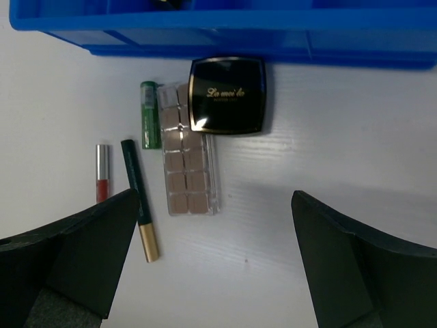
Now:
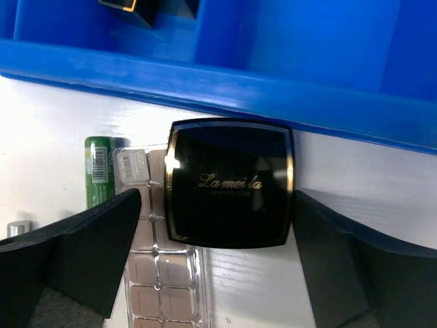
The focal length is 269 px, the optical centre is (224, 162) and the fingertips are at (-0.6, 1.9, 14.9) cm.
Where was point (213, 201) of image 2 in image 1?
[215, 105]
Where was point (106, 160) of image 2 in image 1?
[153, 95]
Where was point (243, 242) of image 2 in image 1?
[235, 129]
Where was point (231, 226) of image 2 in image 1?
[227, 120]
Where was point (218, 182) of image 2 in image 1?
[218, 93]
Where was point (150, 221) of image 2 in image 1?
[179, 129]
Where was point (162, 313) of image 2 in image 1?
[187, 189]
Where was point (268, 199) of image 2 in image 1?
[248, 101]
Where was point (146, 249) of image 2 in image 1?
[176, 148]
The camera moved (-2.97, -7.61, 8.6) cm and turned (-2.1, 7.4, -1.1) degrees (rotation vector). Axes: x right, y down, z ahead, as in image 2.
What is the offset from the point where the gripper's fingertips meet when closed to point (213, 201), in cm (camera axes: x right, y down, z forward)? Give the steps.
In image 1: (215, 105)
Lens distortion: small
Without the rotation = (215, 105) rotated by (2.1, -7.4, 1.1) degrees = (181, 93)
Parallax in y = 93 − 201 = -108 px
Pixels from centre = 93 − 162 = -69 px
Depth = (focal length × move down − pixels from centre × move ahead) / parallax = (269 × (-7.61) − (-69) × 8.6) / (-108) = (-2047.09 − (-593.4)) / (-108) = -1453.69 / (-108) = 13.5 cm
Right of the camera = (x − centre x) × depth / focal length = (213 − 224) × 13.5 / 269 = -0.6 cm
Down from the camera = (y − centre y) × depth / focal length = (201 − 162) × 13.5 / 269 = 2.0 cm
Offset = (right, down, depth) − fingertips = (-0.6, 2.0, 13.5) − (-0.6, 1.9, 14.9) = (0.0, 0.1, -1.4) cm
Is that point where the fingertips would close? maybe
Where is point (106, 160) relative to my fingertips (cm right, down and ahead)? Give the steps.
In image 1: (153, 95)
Lens distortion: small
Without the rotation = (153, 95) rotated by (2.1, -7.4, 1.1) degrees = (115, 79)
Parallax in y = 79 − 160 = -81 px
Pixels from centre = 79 − 162 = -83 px
Depth = (focal length × move down − pixels from centre × move ahead) / parallax = (269 × (-7.61) − (-83) × 8.6) / (-81) = (-2047.09 − (-713.8)) / (-81) = -1333.29 / (-81) = 16.5 cm
Right of the camera = (x − centre x) × depth / focal length = (106 − 224) × 16.5 / 269 = -7.2 cm
Down from the camera = (y − centre y) × depth / focal length = (160 − 162) × 16.5 / 269 = -0.1 cm
Offset = (right, down, depth) − fingertips = (-7.2, -0.1, 16.5) − (-0.6, 1.9, 14.9) = (-6.6, -2.0, 1.6) cm
Is that point where the fingertips would close? no
